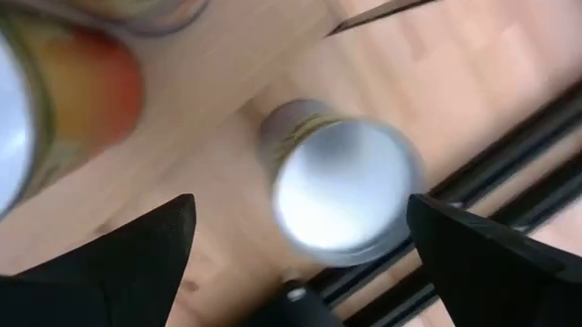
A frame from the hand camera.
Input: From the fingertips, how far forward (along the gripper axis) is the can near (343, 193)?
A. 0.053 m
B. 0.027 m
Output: B
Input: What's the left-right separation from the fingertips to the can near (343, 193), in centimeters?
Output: Right 1.8 cm.
